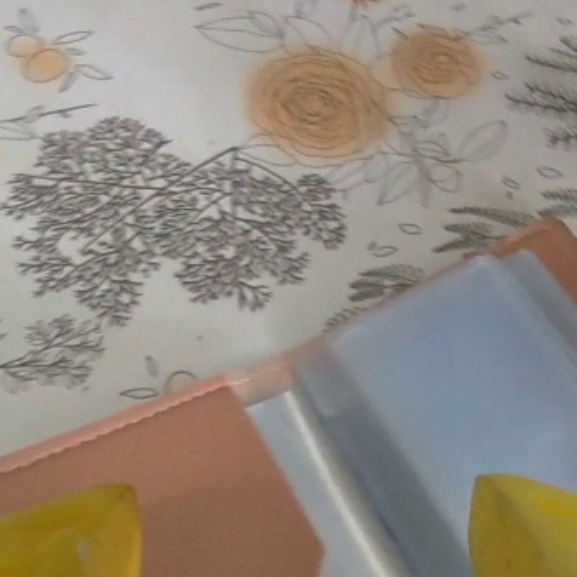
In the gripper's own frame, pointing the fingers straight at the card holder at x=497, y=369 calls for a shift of 4.7cm to the right and 2.2cm down.
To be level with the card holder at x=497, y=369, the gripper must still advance 6.7cm.
